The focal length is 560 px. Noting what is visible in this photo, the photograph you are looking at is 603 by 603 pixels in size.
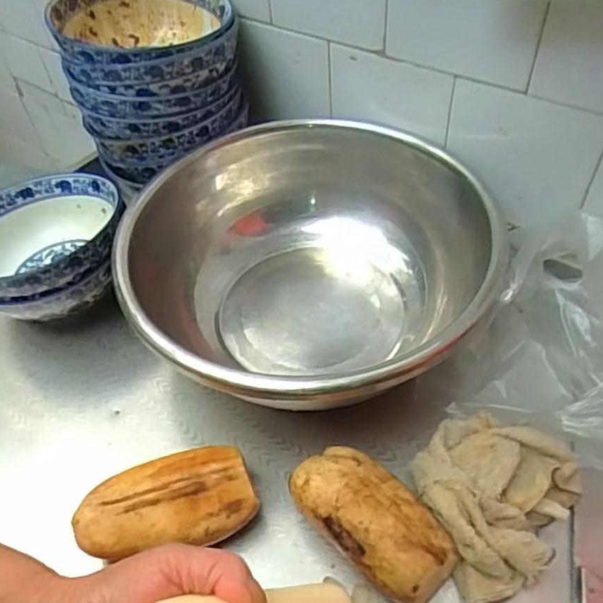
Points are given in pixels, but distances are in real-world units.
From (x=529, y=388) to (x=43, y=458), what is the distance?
48.5 centimetres

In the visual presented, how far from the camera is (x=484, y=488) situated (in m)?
0.461

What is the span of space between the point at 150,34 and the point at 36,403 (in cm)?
48.2

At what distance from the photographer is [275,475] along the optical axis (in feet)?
1.700

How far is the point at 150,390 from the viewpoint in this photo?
1.936ft

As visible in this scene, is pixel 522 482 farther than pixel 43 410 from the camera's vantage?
No

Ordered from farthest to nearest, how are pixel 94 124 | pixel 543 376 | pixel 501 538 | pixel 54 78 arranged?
pixel 54 78, pixel 94 124, pixel 543 376, pixel 501 538

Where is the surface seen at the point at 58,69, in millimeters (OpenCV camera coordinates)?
(-462, -440, 1071)

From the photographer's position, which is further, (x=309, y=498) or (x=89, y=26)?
(x=89, y=26)

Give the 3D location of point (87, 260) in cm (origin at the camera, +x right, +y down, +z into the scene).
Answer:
(-22.0, -4.2, 57.4)

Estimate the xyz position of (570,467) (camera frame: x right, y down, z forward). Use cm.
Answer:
(22.3, 13.8, 47.1)

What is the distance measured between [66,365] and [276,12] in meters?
0.549

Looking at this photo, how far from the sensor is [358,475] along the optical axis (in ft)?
1.480

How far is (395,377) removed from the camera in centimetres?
43.4

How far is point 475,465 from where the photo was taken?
46.6 centimetres

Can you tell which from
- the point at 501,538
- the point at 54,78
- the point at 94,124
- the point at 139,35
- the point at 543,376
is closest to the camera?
the point at 501,538

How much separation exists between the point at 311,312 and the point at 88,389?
257 mm

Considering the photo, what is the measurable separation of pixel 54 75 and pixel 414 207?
2.690 ft

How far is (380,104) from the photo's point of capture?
2.119ft

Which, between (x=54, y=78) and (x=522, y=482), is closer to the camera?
(x=522, y=482)

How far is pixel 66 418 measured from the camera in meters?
0.577

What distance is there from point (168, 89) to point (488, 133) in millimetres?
339

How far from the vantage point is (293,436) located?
1.796 feet
